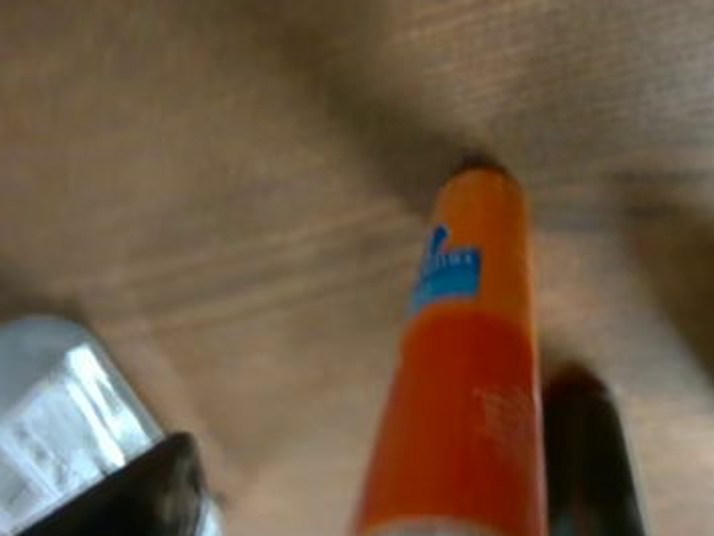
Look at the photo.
**Question:** distance from camera to pixel 658,126 (mm)? No need to be exact.
**Answer:** Around 168 millimeters.

**Question:** Tell me if pixel 201,375 is nearer to the camera than 200 millimeters.
**Answer:** No

**Question:** which is nearer, pixel 617,399 or pixel 484,110
**Answer:** pixel 484,110

**Question:** Please tell me the depth of pixel 96,106 as seen from the camera. Answer in mm. No need to be exact.
**Answer:** It's roughly 201 millimeters from the lens.

**Question:** I'd like the distance from the camera to pixel 342,92. Answer in mm. No need to be exact.
**Answer:** 183 millimeters from the camera.

